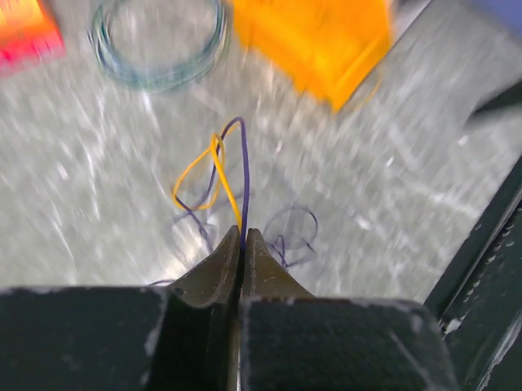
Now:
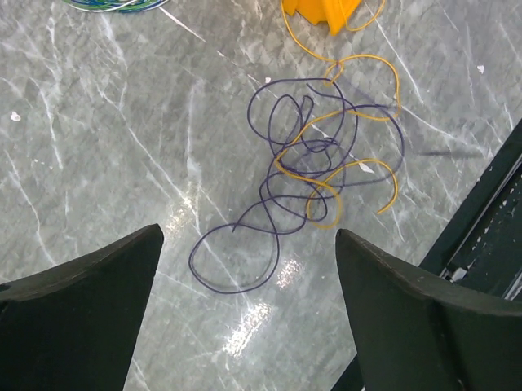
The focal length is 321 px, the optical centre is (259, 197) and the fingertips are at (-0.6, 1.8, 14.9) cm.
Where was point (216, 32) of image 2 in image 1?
[236, 109]
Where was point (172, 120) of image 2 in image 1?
[196, 181]
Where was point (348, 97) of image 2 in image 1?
[348, 163]
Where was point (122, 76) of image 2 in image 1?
[156, 143]
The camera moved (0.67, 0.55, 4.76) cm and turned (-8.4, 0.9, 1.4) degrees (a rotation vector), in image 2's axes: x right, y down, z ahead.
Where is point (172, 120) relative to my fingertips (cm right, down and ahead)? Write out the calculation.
In image 1: (196, 181)
Lens distortion: small
Corrected for the turn = (196, 181) rotated by (8.4, -0.9, -1.4) degrees = (189, 135)
Shift in x = 189 - 172 = 17 px
Pixels from centre = 189 - 259 = -70 px
Depth = (focal length * move right - pixels from centre * move ahead) / shift = (321 * 0.67 - (-70) * 4.76) / 17 = (215.07 - (-333.2)) / 17 = 548.27 / 17 = 32.3 cm
Right of the camera = (x - centre x) * depth / focal length = (172 - 259) * 32.3 / 321 = -8.8 cm
Down from the camera = (y - centre y) * depth / focal length = (120 - 197) * 32.3 / 321 = -7.7 cm
Offset = (right, down, depth) - fingertips = (-8.8, -7.7, 32.3) - (-0.6, 1.8, 14.9) = (-8.2, -9.5, 17.4) cm
Between the fingers? no
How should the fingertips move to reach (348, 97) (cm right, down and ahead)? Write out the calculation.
In image 1: (348, 163)
Lens distortion: small, but the shift is too small to rely on once the turn is undone
Estimated depth: about 34.6 cm
Right of the camera = (x - centre x) * depth / focal length = (348 - 259) * 34.6 / 321 = 9.6 cm
Down from the camera = (y - centre y) * depth / focal length = (97 - 197) * 34.6 / 321 = -10.8 cm
Offset = (right, down, depth) - fingertips = (9.6, -10.8, 34.6) - (-0.6, 1.8, 14.9) = (10.2, -12.6, 19.7) cm
Between the fingers? no
